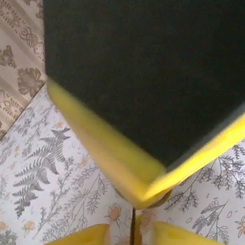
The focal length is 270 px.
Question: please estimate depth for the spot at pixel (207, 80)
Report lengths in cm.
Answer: approximately 3.7 centimeters

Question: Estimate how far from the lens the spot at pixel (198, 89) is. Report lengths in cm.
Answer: approximately 3.8 centimeters

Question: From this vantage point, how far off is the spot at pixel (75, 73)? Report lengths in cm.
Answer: approximately 5.3 centimeters

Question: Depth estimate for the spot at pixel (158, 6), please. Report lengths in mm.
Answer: approximately 40 millimeters

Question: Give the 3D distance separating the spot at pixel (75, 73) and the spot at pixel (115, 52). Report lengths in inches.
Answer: approximately 0.4 inches

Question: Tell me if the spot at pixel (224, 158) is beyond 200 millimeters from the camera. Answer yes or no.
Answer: yes

